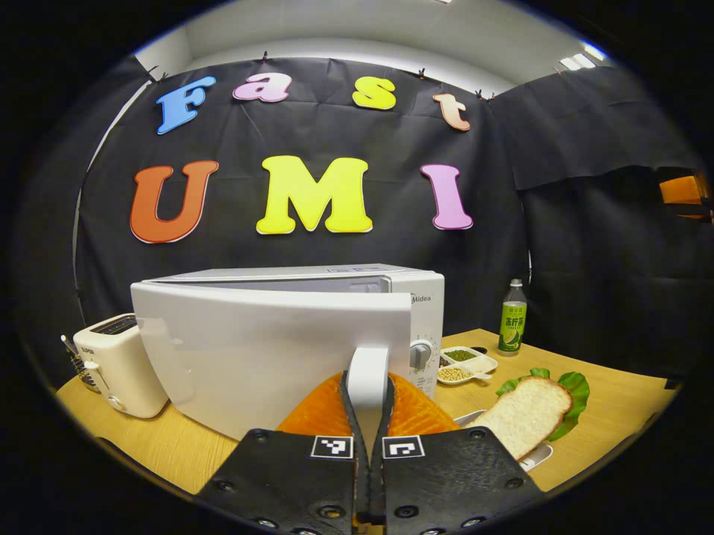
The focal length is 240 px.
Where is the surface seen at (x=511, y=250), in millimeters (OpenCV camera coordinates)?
(661, -85, 866)

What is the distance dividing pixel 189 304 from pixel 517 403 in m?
0.330

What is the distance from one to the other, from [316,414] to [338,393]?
23 mm

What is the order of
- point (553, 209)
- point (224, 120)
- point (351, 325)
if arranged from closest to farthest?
point (351, 325), point (224, 120), point (553, 209)

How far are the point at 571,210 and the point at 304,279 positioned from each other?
3.360 feet

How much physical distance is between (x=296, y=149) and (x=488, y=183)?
794 mm

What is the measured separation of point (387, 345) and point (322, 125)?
86.6 cm

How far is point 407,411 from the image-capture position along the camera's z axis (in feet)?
0.281

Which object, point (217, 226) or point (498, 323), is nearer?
point (217, 226)

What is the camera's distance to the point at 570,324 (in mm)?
655

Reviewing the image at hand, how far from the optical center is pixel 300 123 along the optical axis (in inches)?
27.00

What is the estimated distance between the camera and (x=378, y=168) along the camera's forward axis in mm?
767

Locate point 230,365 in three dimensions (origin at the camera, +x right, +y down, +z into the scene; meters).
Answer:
(-0.099, 0.085, 0.151)

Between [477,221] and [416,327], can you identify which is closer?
[416,327]

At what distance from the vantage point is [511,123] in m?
0.817

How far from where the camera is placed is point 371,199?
2.483 feet

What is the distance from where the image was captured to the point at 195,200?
0.590 meters

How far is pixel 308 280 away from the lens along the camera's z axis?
0.289m

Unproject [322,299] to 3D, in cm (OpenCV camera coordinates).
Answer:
(-2.2, 2.3, 15.0)

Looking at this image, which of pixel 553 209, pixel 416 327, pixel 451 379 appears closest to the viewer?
pixel 416 327

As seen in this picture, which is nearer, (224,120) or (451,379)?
(451,379)

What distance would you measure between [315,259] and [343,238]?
0.114 meters

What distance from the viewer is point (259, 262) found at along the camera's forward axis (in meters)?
0.661
